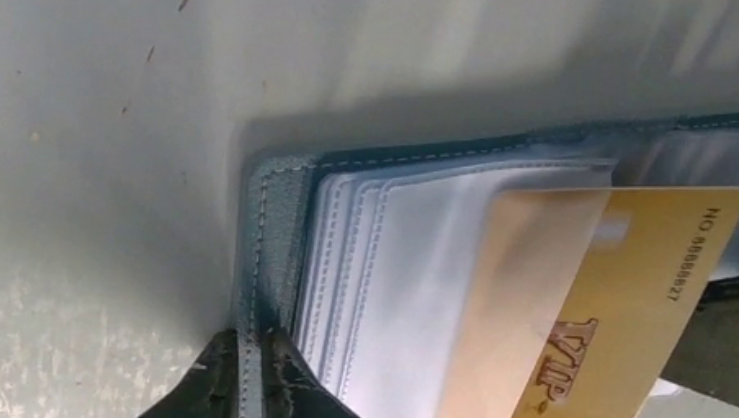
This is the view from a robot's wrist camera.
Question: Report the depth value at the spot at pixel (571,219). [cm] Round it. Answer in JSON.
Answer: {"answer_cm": 15}

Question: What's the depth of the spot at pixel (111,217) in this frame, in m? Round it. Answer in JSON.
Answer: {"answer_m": 0.12}

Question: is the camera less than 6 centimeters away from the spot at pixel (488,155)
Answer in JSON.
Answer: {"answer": false}

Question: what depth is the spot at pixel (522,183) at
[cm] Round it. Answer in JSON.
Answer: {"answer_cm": 15}

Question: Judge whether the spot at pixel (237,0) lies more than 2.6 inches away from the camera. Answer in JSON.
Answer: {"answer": true}

